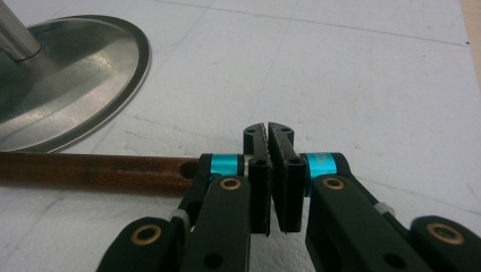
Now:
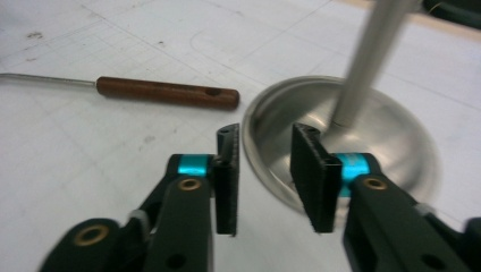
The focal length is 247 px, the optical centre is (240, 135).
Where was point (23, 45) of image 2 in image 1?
out of view
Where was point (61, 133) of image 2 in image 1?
out of view
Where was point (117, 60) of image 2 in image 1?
out of view
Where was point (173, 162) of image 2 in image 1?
on the gripper
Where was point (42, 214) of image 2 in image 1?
out of view
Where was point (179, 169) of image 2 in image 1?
on the gripper
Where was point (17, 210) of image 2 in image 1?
out of view
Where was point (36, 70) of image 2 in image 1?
out of view
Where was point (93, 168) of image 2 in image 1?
out of view
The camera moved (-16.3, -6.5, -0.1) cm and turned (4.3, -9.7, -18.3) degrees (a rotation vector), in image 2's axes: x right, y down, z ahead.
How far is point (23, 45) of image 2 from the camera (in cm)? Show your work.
Same point in image 1: out of view, so can't triangulate
Depth by eye ≈ 28.1 cm
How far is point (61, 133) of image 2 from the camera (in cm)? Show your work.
Same point in image 1: out of view, so can't triangulate
Depth by eye ≈ 19.7 cm
